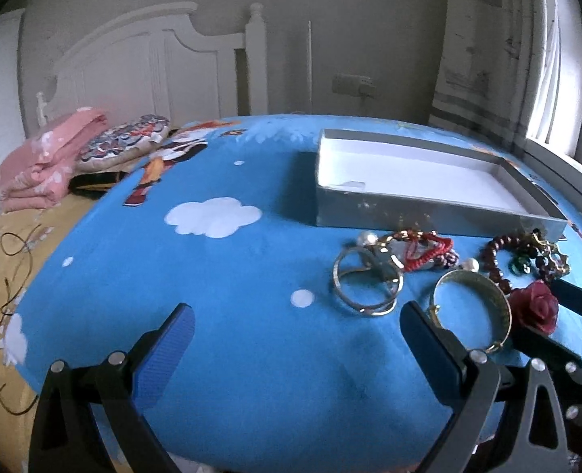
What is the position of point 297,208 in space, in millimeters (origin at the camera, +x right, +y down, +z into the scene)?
(6, -24, 214)

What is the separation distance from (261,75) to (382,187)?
84.4 centimetres

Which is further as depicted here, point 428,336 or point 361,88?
point 361,88

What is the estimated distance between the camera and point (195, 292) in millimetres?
144

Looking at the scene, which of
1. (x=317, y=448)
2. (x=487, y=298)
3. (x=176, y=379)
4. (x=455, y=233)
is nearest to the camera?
(x=317, y=448)

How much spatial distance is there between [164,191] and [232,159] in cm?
10.4

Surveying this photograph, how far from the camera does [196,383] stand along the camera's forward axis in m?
0.099

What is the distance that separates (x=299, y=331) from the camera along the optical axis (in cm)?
12.3

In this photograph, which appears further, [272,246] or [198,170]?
[198,170]

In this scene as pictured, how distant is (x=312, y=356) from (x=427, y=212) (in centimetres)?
13.3

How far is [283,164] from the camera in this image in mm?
290

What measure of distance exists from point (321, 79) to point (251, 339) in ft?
3.319

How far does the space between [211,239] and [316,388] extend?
0.131 meters

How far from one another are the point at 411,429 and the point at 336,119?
1.746 ft

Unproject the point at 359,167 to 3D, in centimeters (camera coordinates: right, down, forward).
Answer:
(7.9, -8.0, 27.5)

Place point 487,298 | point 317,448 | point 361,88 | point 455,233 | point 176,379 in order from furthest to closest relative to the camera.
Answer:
1. point 361,88
2. point 455,233
3. point 487,298
4. point 176,379
5. point 317,448

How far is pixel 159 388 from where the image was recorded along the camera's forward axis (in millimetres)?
68

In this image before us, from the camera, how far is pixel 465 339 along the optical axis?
0.107m

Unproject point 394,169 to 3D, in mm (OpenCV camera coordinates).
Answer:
(123, -80, 273)

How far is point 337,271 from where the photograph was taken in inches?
5.93

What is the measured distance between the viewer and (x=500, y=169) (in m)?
0.274

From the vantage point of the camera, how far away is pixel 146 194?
0.250m

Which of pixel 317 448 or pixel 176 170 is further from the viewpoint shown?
pixel 176 170
